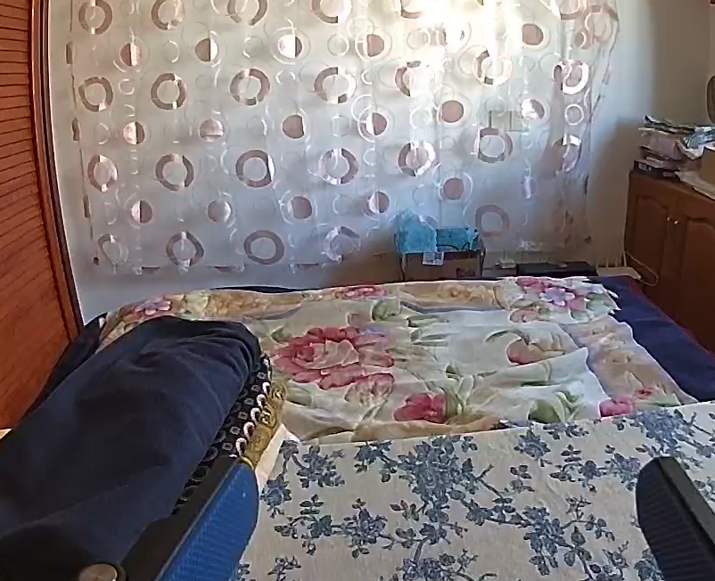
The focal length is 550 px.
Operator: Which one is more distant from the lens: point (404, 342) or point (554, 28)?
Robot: Point (554, 28) lies farther out.
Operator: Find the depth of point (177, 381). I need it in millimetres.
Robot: It's roughly 366 millimetres from the lens.
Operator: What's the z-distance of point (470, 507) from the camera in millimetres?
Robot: The depth is 397 millimetres.
